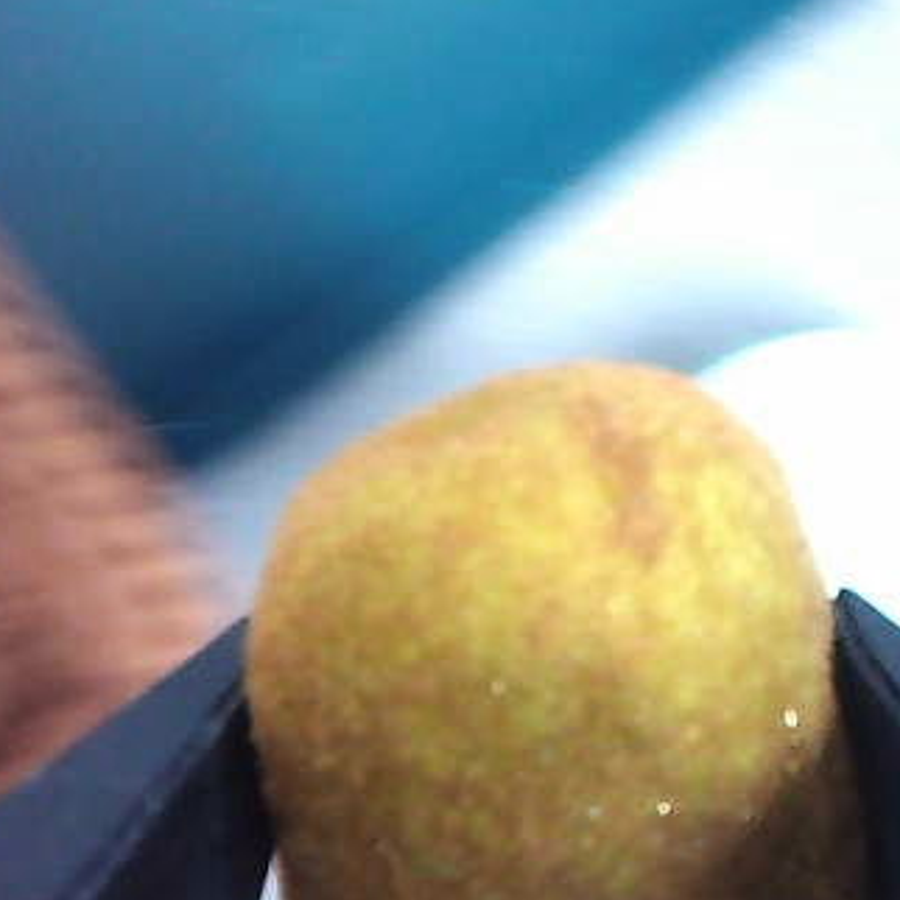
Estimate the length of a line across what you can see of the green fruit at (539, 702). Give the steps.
Physical size ≈ 4.5 cm
Edge pixels: (259, 743), (829, 661)
Apparent size = √((829 - 259)² + (743 - 661)²) = 576 px
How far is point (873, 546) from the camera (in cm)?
33.0
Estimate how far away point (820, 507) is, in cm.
33.1
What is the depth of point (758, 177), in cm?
35.7
